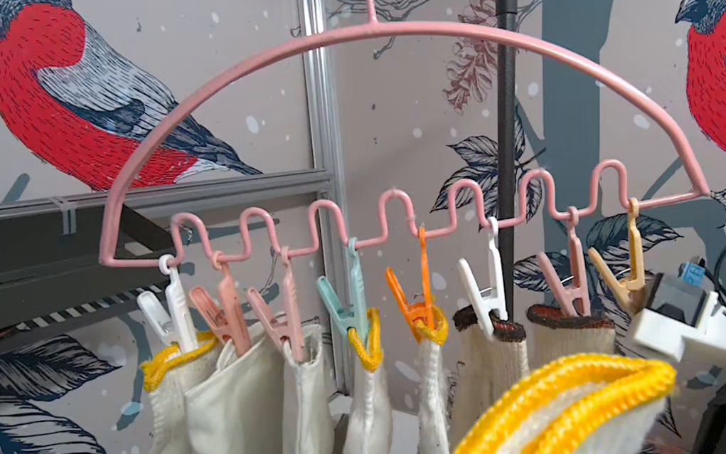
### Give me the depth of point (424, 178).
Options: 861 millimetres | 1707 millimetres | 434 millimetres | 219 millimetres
861 millimetres

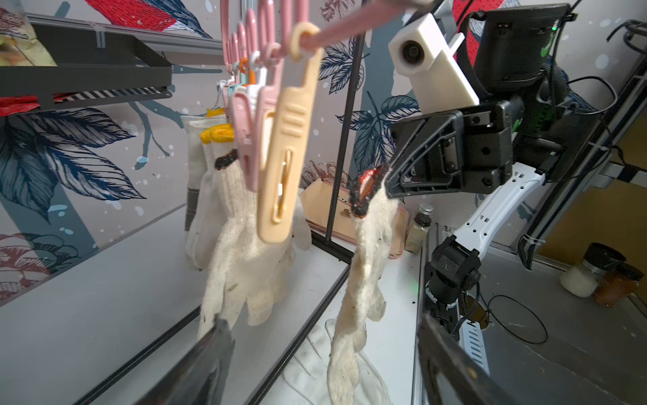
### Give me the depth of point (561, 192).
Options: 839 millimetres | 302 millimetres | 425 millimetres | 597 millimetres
597 millimetres

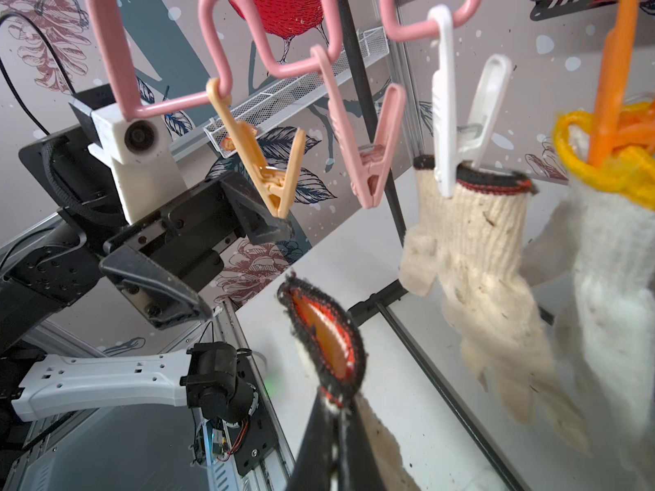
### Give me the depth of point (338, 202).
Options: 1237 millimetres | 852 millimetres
852 millimetres

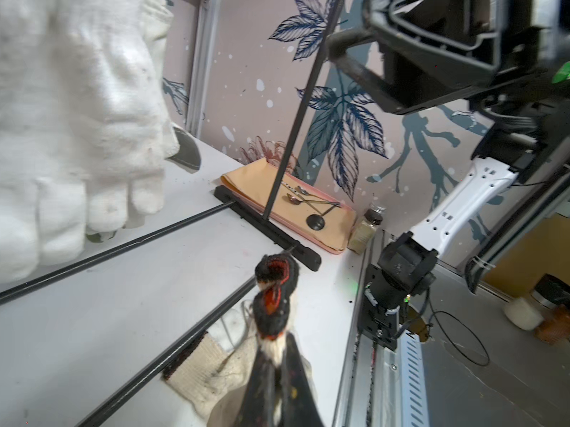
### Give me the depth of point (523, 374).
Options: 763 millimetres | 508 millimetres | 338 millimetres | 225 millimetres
508 millimetres

